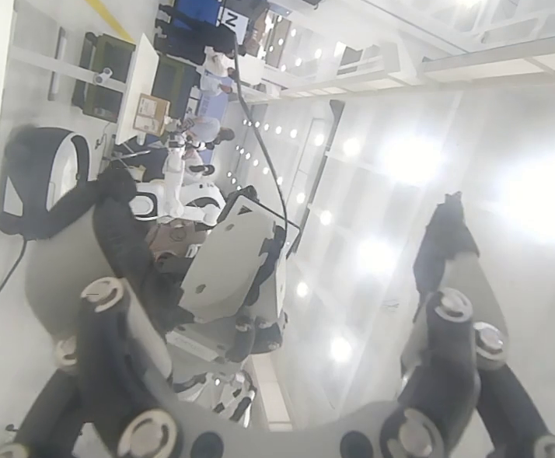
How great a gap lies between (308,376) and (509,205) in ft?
13.73

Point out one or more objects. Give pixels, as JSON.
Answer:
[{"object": "zip tie", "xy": [258, 138]}]

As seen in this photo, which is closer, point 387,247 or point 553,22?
point 553,22

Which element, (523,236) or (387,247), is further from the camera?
(387,247)

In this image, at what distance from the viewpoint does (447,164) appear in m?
4.87

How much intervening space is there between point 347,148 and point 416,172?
5.236ft

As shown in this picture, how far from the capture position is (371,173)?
580.1cm

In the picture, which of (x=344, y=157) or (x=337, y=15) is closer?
(x=337, y=15)

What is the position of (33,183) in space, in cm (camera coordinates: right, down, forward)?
(-139.7, -27.2, 204.6)

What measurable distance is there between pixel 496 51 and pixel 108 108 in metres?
4.71

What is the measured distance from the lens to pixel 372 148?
6.00 m

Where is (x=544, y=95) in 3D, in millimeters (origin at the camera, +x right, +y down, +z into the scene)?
(3350, -1682, 4072)

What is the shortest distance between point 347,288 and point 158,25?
16.605 ft

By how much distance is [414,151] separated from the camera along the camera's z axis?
5.34 meters

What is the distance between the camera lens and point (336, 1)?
5113 millimetres

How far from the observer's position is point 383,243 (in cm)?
538.9

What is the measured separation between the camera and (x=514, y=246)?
4.09 m

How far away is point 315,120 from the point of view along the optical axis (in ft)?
23.35
